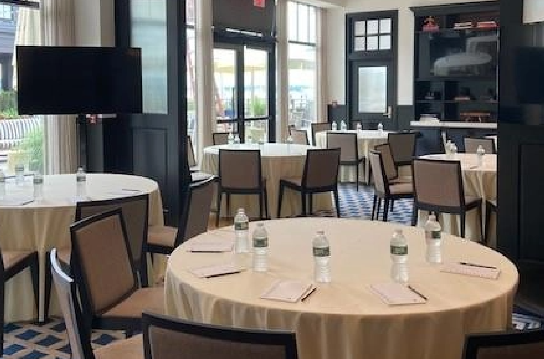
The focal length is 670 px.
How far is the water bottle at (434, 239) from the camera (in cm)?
307.8
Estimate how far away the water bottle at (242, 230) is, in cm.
329.9
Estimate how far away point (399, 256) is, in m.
2.809
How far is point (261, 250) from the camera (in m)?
2.990
